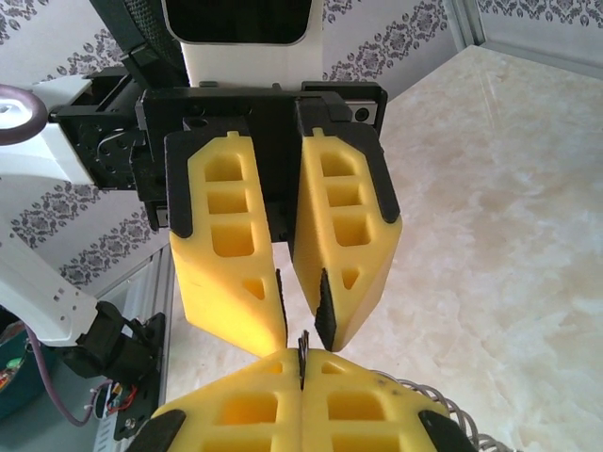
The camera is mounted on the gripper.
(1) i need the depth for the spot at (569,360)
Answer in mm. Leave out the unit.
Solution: 291
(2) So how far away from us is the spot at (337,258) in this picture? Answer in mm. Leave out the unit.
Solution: 101
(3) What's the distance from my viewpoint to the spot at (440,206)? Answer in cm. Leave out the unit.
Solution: 46.7
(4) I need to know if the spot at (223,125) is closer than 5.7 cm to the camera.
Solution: nope
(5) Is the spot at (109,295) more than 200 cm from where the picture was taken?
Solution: nope
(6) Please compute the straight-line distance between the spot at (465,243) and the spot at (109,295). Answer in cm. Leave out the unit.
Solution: 74.9
